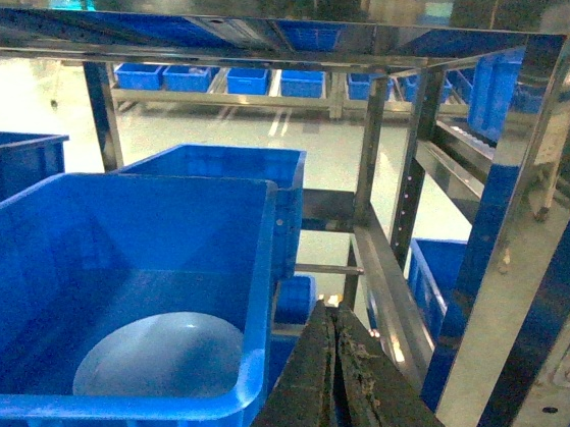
Quick one: the spot at (209, 369) nearer the lens than the spot at (360, 163)? Return a boolean.
True
Find the depth of the spot at (264, 291). (in millimetres) Leave out the unit.
326
How far does the spot at (520, 331) lie from the point of view of this shot? (in millimetres) Leave out the unit.
301
I need to know which of the spot at (512, 160) and the spot at (185, 315) is farther from the camera.
spot at (185, 315)
Guess how far the spot at (293, 356) is from the lens. (in millimetres) Leave out the unit.
78
what's the real distance the spot at (185, 315) to the spot at (520, 331)
(in millimetres) Leave out the unit.
400
